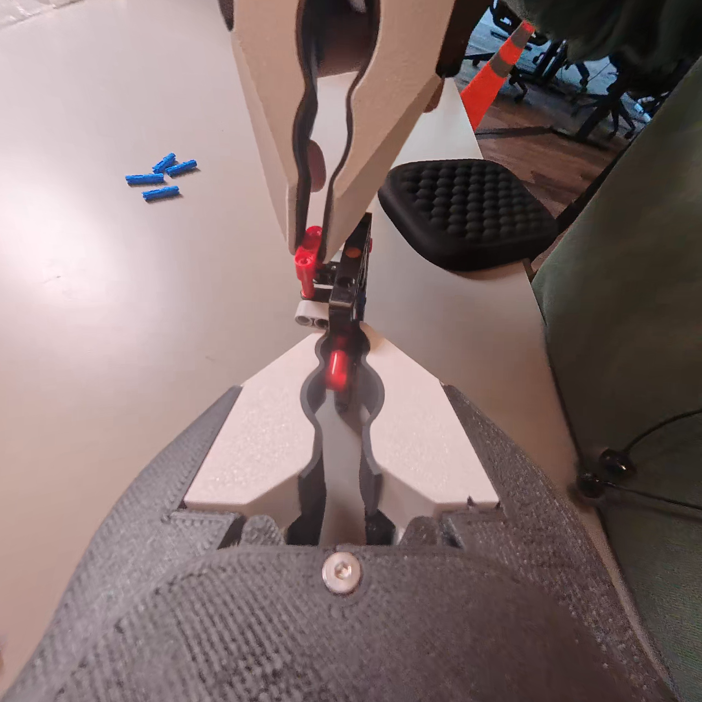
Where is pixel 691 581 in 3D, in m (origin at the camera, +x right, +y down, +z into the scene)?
(0.153, 0.104, 0.144)

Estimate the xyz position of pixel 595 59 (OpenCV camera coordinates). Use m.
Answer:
(0.194, -0.231, 0.260)

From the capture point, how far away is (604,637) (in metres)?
0.05

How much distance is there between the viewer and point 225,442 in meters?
0.08

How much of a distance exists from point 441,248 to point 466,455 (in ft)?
0.71

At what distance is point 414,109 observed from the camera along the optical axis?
0.322 feet

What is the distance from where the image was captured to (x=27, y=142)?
0.698 feet

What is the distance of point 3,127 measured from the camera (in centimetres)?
21.3

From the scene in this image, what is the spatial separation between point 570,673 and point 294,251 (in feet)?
0.40

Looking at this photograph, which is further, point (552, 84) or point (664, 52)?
point (552, 84)

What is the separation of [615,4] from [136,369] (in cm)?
36.2

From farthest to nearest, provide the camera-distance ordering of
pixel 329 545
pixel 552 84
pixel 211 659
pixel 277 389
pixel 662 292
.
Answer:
pixel 552 84 → pixel 662 292 → pixel 329 545 → pixel 277 389 → pixel 211 659

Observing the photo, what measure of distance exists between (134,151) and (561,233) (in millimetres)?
791

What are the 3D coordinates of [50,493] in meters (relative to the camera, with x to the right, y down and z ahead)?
(-0.123, 0.058, 0.125)

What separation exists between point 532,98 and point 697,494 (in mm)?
4069

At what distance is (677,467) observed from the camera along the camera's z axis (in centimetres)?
15.5

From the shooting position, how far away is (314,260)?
11.5 cm

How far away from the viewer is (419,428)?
0.08 meters

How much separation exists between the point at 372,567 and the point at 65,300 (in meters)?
0.20

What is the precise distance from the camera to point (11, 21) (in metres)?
0.27

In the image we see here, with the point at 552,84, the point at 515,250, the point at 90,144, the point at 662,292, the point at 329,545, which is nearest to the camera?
the point at 329,545

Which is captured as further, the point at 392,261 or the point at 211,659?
the point at 392,261

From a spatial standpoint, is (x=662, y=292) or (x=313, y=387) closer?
(x=313, y=387)
